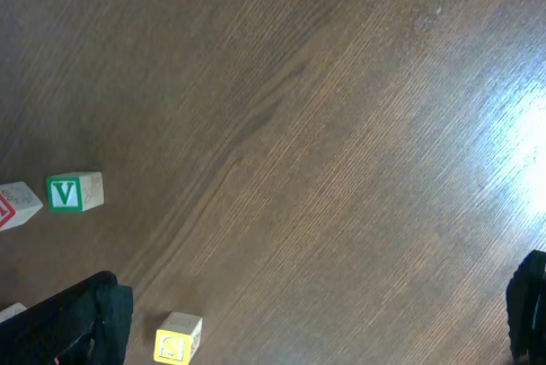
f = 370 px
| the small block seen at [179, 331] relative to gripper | 10.5 centimetres to the left, 19.3 centimetres down, 15.2 centimetres forward |
